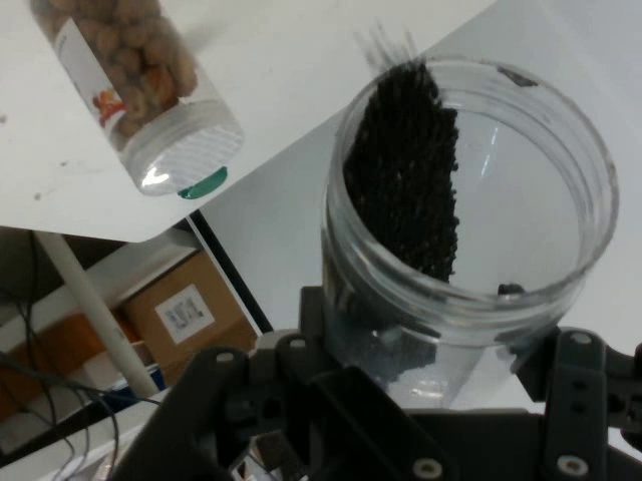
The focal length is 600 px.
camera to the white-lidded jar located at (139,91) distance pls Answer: 307 mm
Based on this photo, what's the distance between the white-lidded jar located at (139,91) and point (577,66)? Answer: 771 mm
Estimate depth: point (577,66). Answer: 895 mm
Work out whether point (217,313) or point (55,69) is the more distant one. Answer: point (217,313)
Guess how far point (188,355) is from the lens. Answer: 1297 mm
